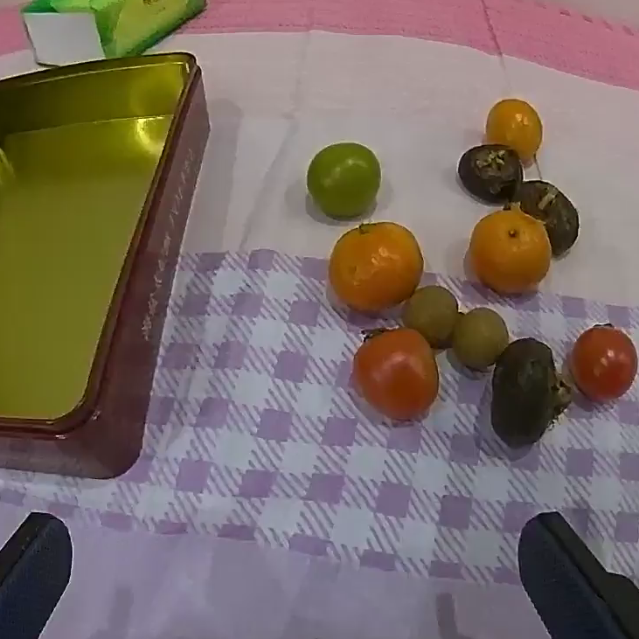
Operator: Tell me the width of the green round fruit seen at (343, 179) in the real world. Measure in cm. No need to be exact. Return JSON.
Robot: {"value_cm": 4}
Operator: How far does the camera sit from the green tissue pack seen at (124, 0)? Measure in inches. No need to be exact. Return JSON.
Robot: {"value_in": 13}
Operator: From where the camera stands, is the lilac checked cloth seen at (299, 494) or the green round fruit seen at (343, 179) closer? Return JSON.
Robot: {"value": "lilac checked cloth"}
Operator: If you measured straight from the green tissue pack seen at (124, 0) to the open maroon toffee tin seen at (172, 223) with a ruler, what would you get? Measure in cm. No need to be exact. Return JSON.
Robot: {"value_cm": 24}
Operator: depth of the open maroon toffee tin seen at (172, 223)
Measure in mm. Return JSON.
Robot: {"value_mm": 244}
